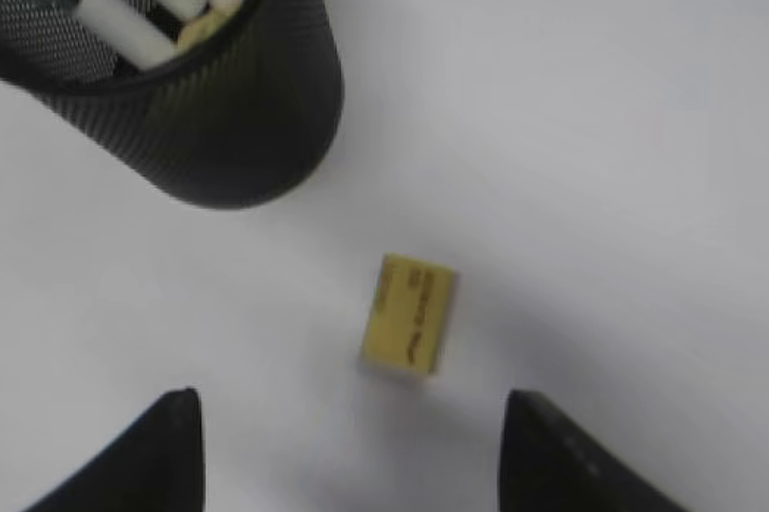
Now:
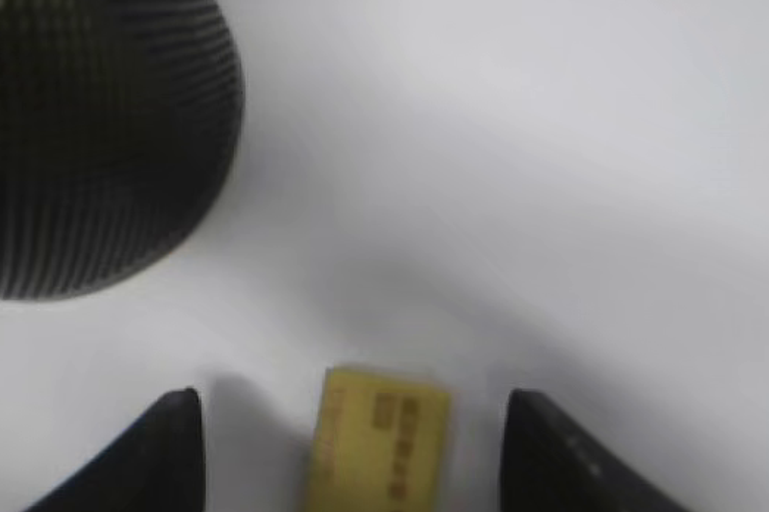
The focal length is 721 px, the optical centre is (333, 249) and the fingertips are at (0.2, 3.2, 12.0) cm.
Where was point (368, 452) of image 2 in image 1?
[404, 299]
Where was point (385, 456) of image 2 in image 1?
[414, 302]
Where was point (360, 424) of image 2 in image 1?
[401, 284]
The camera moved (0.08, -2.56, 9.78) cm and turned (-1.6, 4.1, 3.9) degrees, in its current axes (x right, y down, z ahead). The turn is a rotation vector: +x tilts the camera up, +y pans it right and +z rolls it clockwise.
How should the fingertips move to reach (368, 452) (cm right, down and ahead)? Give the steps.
In image 1: (404, 299)
Lens distortion: small
Without the rotation = (404, 299) rotated by (1.6, -4.1, -3.9) degrees = (355, 275)
Parallax in y = 275 - 452 = -177 px
Pixels from centre = 275 - 249 = 26 px
Depth = (focal length * move down - pixels from centre * move ahead) / parallax = (721 * (-2.56) - 26 * 9.78) / (-177) = (-1845.76 - 254.28) / (-177) = -2100.04 / (-177) = 11.9 cm
Right of the camera = (x - centre x) * depth / focal length = (368 - 333) * 11.9 / 721 = 0.6 cm
Down from the camera = (y - centre y) * depth / focal length = (452 - 249) * 11.9 / 721 = 3.4 cm
Offset = (right, down, depth) - fingertips = (0.6, 3.4, 11.9) - (0.2, 3.2, 12.0) = (0.4, 0.2, -0.1) cm
Would the fingertips close on that exact spot? yes
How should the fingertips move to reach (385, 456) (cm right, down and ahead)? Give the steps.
In image 1: (414, 302)
Lens distortion: small
Without the rotation = (414, 302) rotated by (1.6, -4.1, -3.9) degrees = (365, 278)
Parallax in y = 278 - 456 = -178 px
Pixels from centre = 278 - 249 = 29 px
Depth = (focal length * move down - pixels from centre * move ahead) / parallax = (721 * (-2.56) - 29 * 9.78) / (-178) = (-1845.76 - 283.62) / (-178) = -2129.38 / (-178) = 12.0 cm
Right of the camera = (x - centre x) * depth / focal length = (385 - 333) * 12.0 / 721 = 0.9 cm
Down from the camera = (y - centre y) * depth / focal length = (456 - 249) * 12.0 / 721 = 3.4 cm
Offset = (right, down, depth) - fingertips = (0.9, 3.4, 12.0) - (0.2, 3.2, 12.0) = (0.7, 0.2, 0.0) cm
Would the fingertips close on that exact spot? yes
